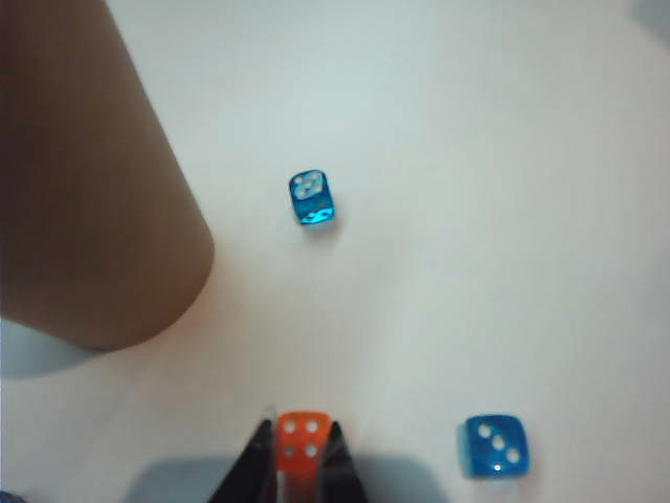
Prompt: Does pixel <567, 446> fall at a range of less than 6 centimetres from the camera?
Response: No

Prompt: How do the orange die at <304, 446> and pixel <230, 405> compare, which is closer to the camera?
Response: The orange die at <304, 446>

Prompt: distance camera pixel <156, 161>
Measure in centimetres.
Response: 10.5 centimetres

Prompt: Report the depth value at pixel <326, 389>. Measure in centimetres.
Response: 11.9 centimetres

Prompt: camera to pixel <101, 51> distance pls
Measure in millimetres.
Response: 81 millimetres

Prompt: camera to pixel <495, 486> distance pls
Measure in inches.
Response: 4.1 inches

